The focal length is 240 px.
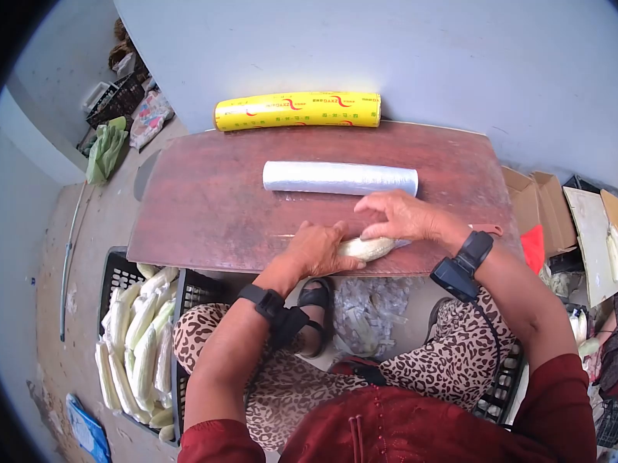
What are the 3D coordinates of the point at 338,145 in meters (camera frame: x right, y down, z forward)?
(0.067, -0.205, 0.535)

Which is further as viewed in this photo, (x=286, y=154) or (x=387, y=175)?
(x=286, y=154)

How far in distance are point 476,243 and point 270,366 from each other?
341 mm

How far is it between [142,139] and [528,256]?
1.743 meters

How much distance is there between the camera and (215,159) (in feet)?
1.851

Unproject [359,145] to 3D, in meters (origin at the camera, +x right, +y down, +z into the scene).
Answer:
(0.115, -0.204, 0.527)

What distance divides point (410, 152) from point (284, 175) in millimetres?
299

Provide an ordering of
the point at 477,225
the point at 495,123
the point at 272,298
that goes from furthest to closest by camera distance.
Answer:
the point at 495,123 > the point at 477,225 > the point at 272,298

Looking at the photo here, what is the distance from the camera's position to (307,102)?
0.487m

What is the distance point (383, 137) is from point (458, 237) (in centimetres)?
35.4

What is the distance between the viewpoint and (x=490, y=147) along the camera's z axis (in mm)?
485

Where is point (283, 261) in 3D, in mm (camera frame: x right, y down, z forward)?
(-35, 41, 327)

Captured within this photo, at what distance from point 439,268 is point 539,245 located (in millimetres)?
449

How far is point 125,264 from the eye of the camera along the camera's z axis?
1.853ft

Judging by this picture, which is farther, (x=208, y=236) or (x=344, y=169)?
(x=208, y=236)

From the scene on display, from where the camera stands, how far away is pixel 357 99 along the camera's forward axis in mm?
472

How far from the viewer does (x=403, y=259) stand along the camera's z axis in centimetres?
41.5

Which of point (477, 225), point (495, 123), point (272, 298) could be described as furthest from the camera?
point (495, 123)

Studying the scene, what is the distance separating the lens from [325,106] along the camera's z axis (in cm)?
48.6

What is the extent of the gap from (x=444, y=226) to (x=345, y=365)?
0.400 metres

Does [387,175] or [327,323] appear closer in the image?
[387,175]

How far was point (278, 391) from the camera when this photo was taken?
1.018ft

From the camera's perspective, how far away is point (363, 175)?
0.428 m
